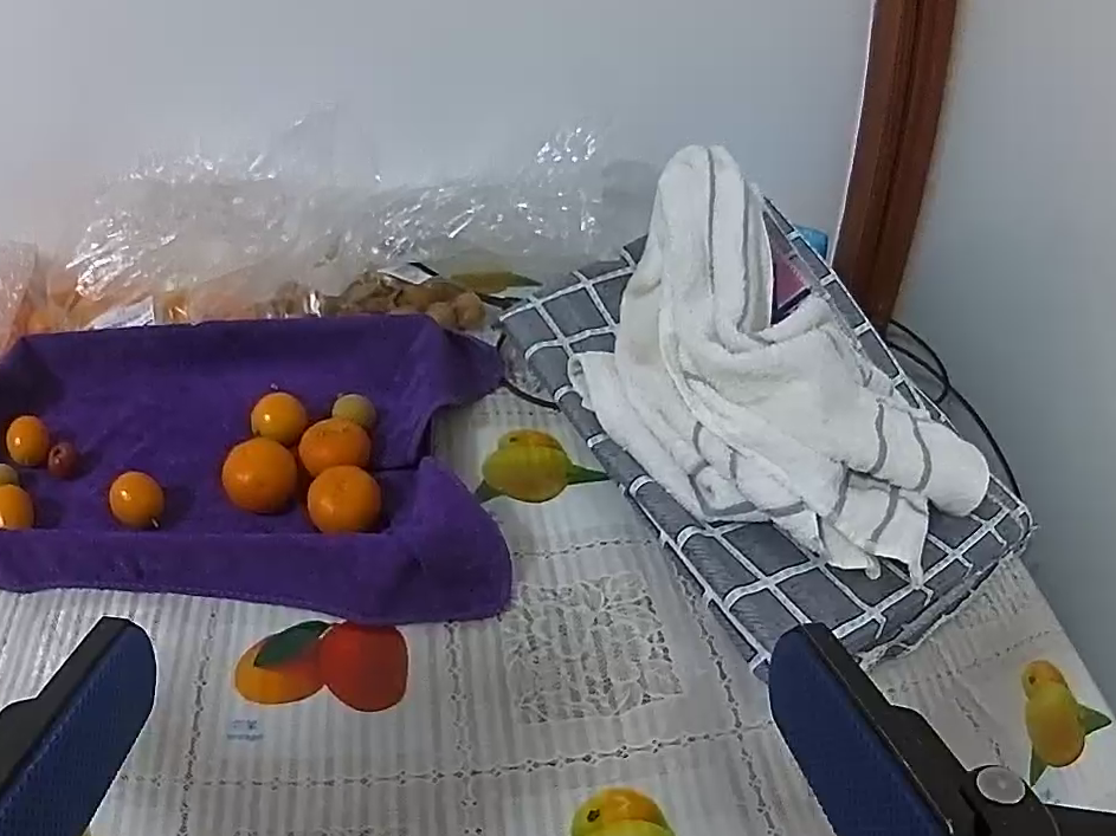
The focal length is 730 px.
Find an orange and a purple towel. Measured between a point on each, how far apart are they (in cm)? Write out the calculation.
Orange: at (260, 473), depth ≈ 38.5 cm
Purple towel: at (149, 399), depth ≈ 48.5 cm
Gap in the image plane ≈ 12.1 cm
Depth gap = 48.5 - 38.5 = 10.0 cm
Distance = √(gap in the image plane² + depth gap²) = √(12.1² + 10.0²) = 15.7 cm
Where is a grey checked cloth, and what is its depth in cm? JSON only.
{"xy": [767, 585], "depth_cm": 32.2}
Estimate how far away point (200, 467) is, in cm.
43.1
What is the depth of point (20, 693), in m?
0.31
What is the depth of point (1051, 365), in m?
0.40
